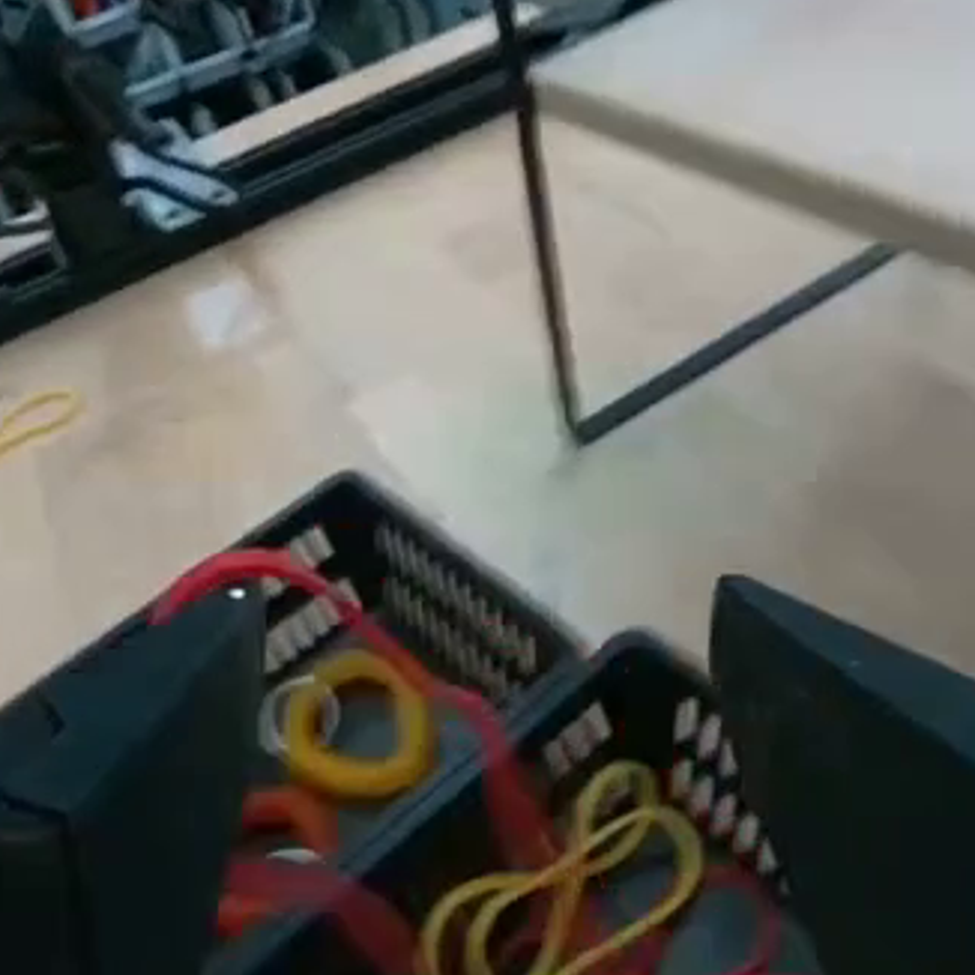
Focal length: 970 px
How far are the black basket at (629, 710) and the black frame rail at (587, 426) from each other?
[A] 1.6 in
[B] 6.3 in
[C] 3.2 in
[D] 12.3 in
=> [B] 6.3 in
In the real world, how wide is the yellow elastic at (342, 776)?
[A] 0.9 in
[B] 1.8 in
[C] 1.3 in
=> [B] 1.8 in
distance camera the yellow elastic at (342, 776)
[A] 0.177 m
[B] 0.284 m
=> [B] 0.284 m
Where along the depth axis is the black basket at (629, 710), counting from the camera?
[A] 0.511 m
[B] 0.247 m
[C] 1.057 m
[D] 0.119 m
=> [B] 0.247 m
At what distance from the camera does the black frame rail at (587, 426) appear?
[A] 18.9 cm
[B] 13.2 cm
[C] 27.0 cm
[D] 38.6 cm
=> [D] 38.6 cm
